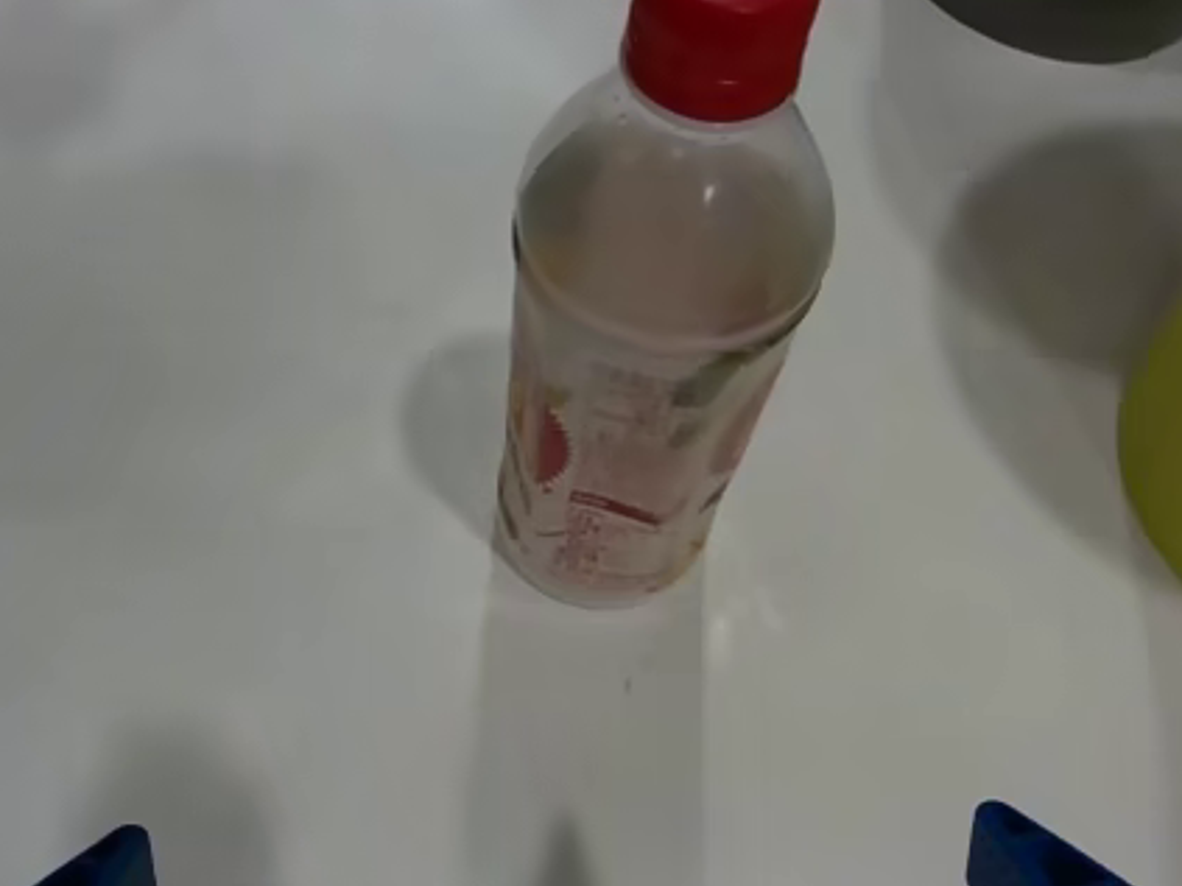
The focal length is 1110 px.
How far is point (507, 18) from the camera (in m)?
0.459
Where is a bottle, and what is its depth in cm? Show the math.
Location: (666, 244)
Endpoints: (516, 239), (829, 259)
Span in the image = sqrt((829 - 516)**2 + (259 - 239)**2) = 314 px
Physical span ~ 6.3 cm
Distance = focal length * physical span / span in the image = 1110 * 6.3 / 314 = 22.3 cm
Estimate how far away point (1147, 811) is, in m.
0.331
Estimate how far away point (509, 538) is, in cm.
33.9
